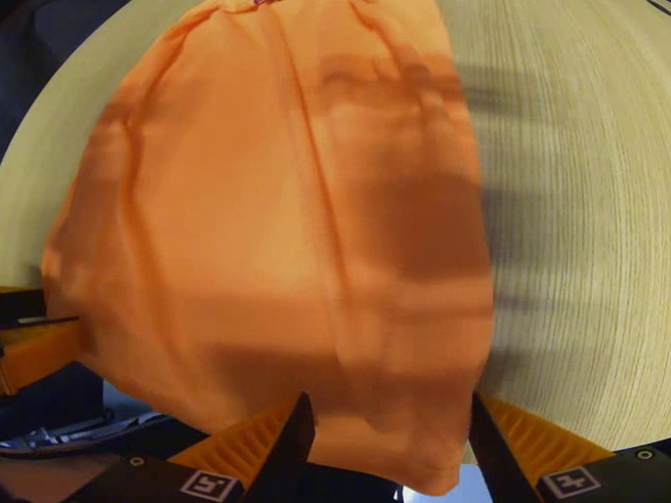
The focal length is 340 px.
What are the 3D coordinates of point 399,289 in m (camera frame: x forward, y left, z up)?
(0.141, -0.028, -0.019)

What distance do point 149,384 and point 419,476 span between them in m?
0.171

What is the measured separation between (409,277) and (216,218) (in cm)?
10.7

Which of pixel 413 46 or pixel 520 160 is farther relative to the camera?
pixel 413 46

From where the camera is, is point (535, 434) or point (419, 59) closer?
point (535, 434)

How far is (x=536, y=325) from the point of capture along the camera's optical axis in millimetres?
124

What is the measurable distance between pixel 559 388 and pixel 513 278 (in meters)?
0.067

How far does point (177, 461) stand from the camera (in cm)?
7.9

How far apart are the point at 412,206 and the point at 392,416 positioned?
11.2 cm

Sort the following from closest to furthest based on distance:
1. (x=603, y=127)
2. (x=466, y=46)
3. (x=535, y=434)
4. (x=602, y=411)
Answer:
1. (x=535, y=434)
2. (x=602, y=411)
3. (x=603, y=127)
4. (x=466, y=46)

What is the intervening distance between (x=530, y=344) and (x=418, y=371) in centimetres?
5.3

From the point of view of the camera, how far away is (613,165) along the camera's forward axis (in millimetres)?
126

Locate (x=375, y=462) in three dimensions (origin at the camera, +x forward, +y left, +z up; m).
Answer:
(0.137, -0.016, -0.124)

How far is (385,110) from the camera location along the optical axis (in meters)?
0.154

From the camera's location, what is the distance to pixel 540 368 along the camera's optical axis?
120 mm

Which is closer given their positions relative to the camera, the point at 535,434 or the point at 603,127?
the point at 535,434

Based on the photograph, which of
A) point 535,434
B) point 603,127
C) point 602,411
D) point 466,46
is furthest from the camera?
point 466,46

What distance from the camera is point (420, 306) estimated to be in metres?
0.137

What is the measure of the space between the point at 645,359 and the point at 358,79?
0.234 metres

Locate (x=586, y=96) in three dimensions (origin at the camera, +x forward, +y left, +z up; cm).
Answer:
(13.5, -14.6, 11.2)

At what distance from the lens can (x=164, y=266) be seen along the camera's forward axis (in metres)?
0.177

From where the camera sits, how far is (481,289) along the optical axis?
0.431ft

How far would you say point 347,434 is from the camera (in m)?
0.141
